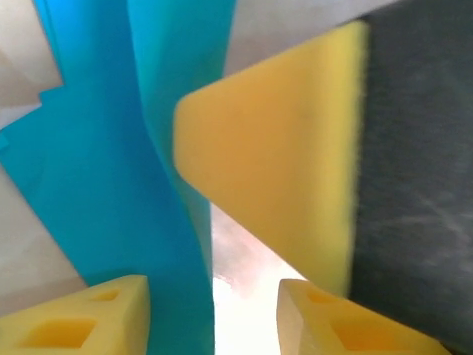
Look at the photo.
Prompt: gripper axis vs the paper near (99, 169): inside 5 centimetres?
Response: Yep

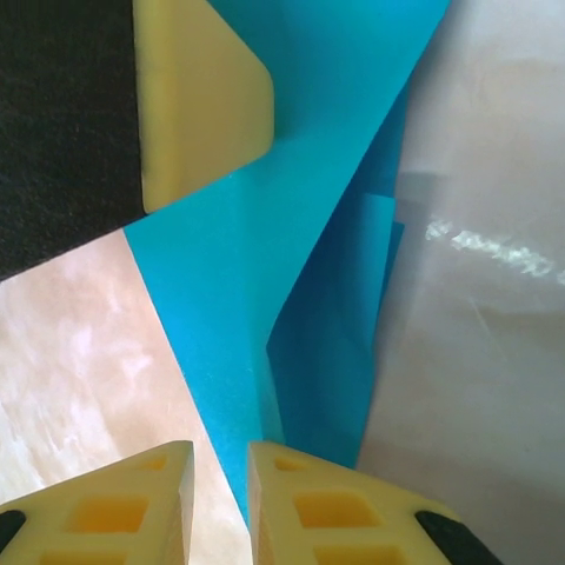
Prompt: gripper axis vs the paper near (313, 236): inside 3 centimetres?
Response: Nope

